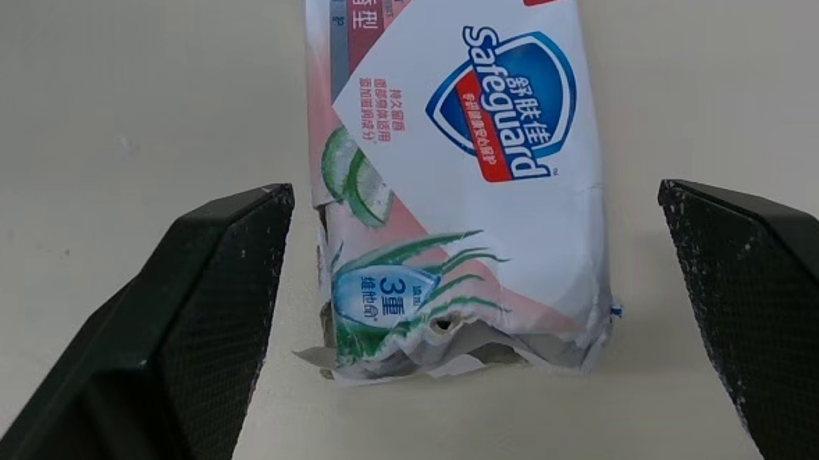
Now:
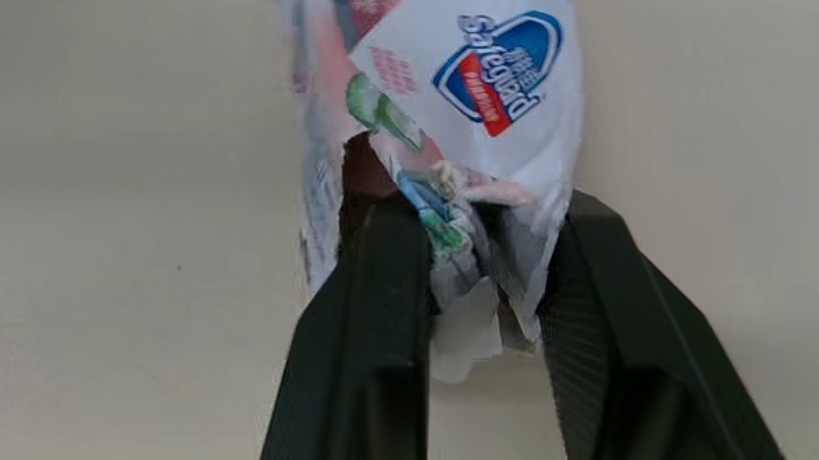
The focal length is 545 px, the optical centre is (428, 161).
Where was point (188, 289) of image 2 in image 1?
[43, 255]
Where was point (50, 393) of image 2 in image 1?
out of view
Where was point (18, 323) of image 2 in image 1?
out of view
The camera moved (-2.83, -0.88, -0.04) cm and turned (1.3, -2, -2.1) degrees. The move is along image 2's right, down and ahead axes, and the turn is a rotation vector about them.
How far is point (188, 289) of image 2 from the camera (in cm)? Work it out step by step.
Same point in image 1: (43, 255)
Lens distortion: small
Without the rotation = (43, 255) rotated by (-1.3, 2, 2.1) degrees = (66, 252)
Parallax in x = 66 - 188 = -122 px
Pixels from centre = 66 - 428 = -362 px
Depth = (focal length * move right - pixels from centre * move ahead) / parallax = (545 * (-2.83) - (-362) * (-0.04)) / (-122) = (-1542.35 - 14.48) / (-122) = -1556.83 / (-122) = 12.8 cm
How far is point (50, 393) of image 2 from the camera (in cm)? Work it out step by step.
Same point in image 1: out of view, so can't triangulate
Depth ~ 11.7 cm
